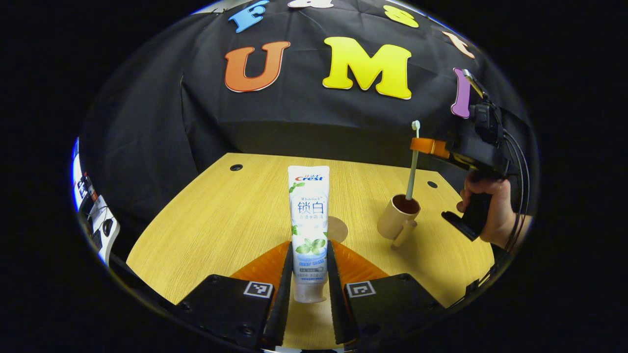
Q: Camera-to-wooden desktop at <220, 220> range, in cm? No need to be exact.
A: Estimated at 30cm.
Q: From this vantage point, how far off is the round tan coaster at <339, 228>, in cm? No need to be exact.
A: 32cm.
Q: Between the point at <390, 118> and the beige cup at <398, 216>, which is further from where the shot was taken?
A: It's the point at <390, 118>.
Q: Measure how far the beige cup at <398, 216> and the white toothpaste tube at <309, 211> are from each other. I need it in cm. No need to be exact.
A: That's roughly 22cm.
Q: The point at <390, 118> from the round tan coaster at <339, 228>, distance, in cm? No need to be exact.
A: Around 48cm, point to point.
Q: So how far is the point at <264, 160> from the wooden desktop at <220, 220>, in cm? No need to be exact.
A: Around 35cm.
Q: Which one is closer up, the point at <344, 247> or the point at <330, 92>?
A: The point at <344, 247> is closer to the camera.
